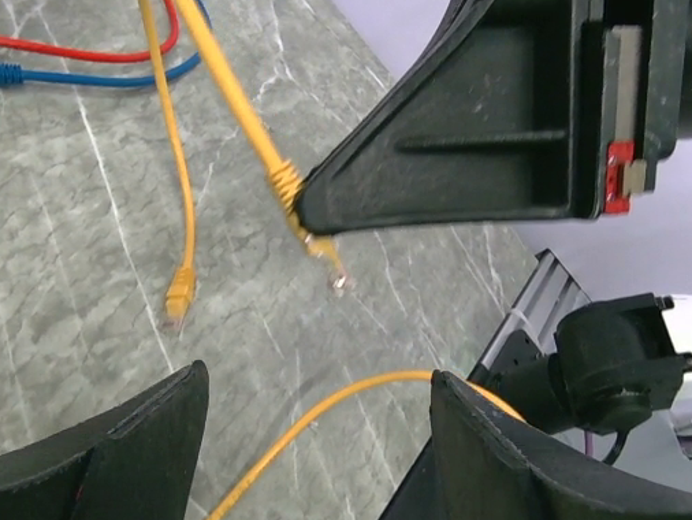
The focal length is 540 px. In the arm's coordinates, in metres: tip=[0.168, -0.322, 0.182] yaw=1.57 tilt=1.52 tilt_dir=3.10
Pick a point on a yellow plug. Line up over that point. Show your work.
Yellow plug: at (181, 293)
Where the gripper would land: (125, 514)
Offset right in the picture ≈ -0.002 m
Offset up in the picture ≈ 0.126 m
Picture right, in the arm's axes = (cos(yaw), sin(yaw)) = (cos(1.57), sin(1.57)) = (0.001, 1.000)
Picture up, in the arm's axes = (-sin(yaw), cos(yaw)) = (-1.000, 0.001)
Move = offset right × picture right + offset up × picture up = -0.002 × (0.001, 1.000) + 0.126 × (-1.000, 0.001) = (-0.126, -0.002) m
New position = tip + move = (0.168, -0.322) + (-0.126, -0.002) = (0.042, -0.324) m
Distance to move = √((-0.126)² + (-0.002)²) = 0.126 m
Lined up already (within 0.02 m)? 0.126 ≥ 0.02, so no
